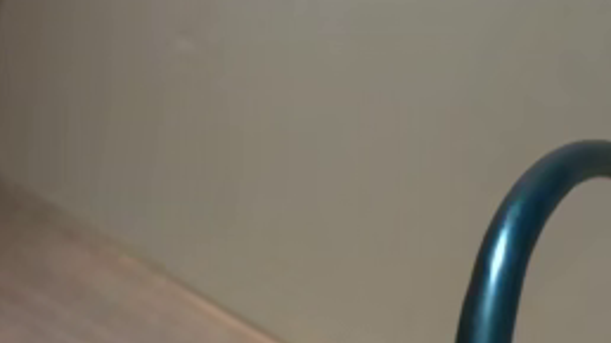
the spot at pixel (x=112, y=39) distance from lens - 74 centimeters
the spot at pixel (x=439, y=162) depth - 64 centimeters
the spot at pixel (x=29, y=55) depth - 79 centimeters
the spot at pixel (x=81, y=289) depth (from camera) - 77 centimeters
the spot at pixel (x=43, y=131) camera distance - 82 centimeters
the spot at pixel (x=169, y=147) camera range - 76 centimeters
